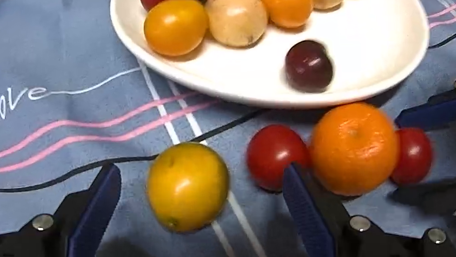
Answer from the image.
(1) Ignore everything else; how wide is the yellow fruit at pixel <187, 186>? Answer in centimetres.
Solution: 3.6cm
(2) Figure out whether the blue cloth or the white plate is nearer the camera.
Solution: the white plate
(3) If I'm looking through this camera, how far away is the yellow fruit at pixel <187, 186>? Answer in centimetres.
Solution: 11.0cm
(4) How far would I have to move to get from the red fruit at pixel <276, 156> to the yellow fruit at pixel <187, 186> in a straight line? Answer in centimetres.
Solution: 4.3cm
